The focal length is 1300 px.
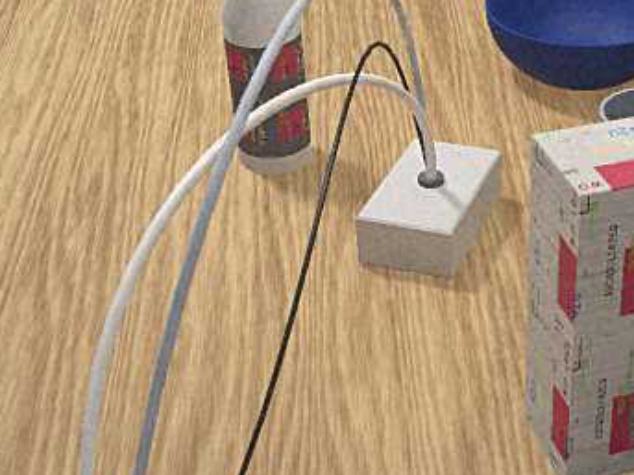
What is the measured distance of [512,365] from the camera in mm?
852

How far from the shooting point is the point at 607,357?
0.702 m

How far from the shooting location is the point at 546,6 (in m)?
1.257

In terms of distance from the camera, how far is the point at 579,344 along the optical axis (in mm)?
692
